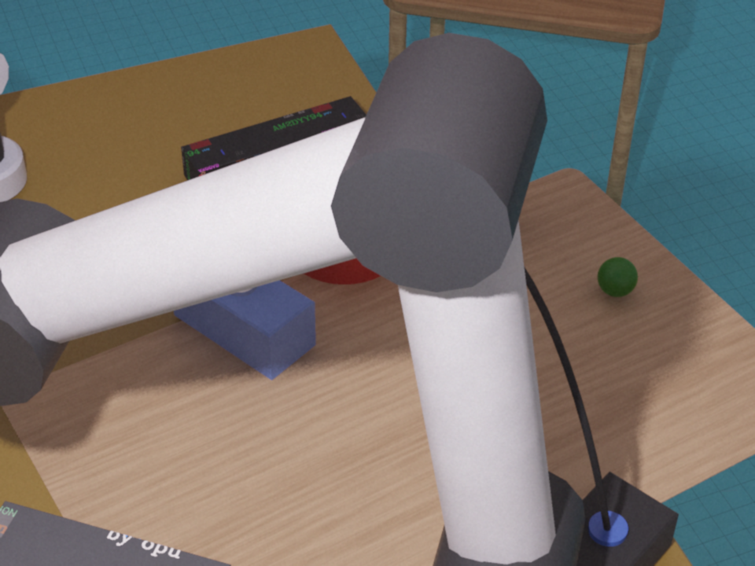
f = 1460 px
Prompt: Say the depth of the point at column 416, row 433.
a. 1.23 meters b. 2.69 meters
Response: a

Prompt: How far do you reckon the ball at pixel column 617, row 277 is from the point at column 398, row 143?
a. 0.40 meters b. 1.13 meters c. 0.67 meters
Response: c

Prompt: When you look at this picture and think about how far things are from the camera, which would you say is nearer, the point at column 398, row 143 or the ball at pixel column 617, row 277?
a. the ball at pixel column 617, row 277 b. the point at column 398, row 143
Response: b

